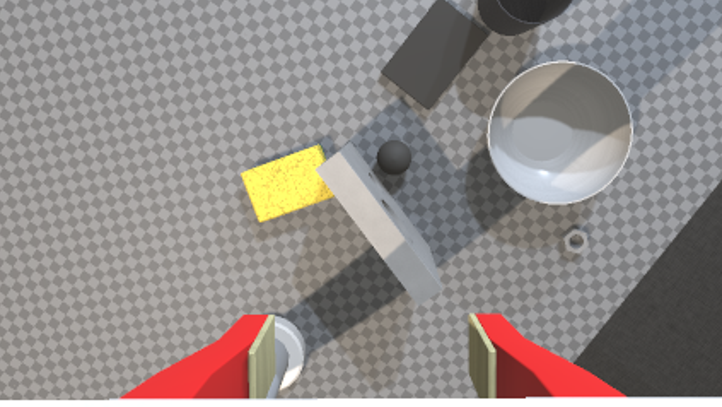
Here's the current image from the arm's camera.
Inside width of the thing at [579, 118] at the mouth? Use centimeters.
14.6 cm
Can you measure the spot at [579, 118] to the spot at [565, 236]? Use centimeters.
13.6 cm
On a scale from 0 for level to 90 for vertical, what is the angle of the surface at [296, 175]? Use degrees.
0 degrees
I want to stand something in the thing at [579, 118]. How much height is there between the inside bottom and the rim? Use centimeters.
5.8 cm
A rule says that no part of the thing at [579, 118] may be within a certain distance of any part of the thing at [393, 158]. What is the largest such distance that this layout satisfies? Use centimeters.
8.4 cm
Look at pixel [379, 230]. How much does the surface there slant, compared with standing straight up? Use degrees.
90 degrees
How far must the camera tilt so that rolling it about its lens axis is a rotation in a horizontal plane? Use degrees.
11 degrees
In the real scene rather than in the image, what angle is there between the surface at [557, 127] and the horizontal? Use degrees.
0 degrees
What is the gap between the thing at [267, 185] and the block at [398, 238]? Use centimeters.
0.7 cm
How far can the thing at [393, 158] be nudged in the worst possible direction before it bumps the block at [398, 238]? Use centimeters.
1.1 cm
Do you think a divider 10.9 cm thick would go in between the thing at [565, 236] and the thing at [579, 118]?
No
